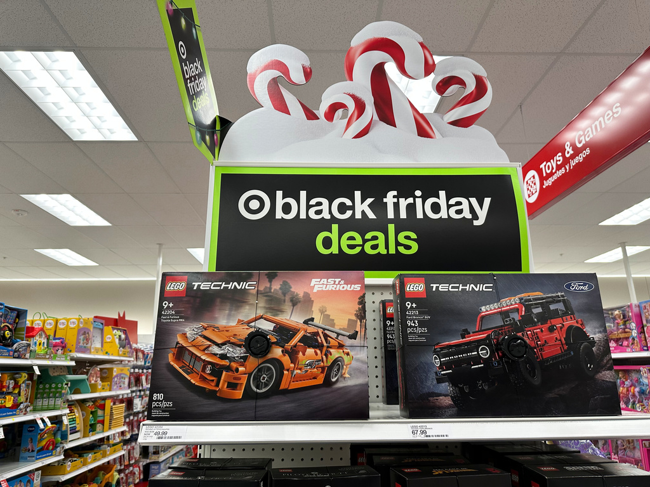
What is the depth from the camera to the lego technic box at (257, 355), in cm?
84.7
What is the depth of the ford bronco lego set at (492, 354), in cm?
85.8
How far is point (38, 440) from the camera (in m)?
3.131
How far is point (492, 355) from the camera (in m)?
0.824
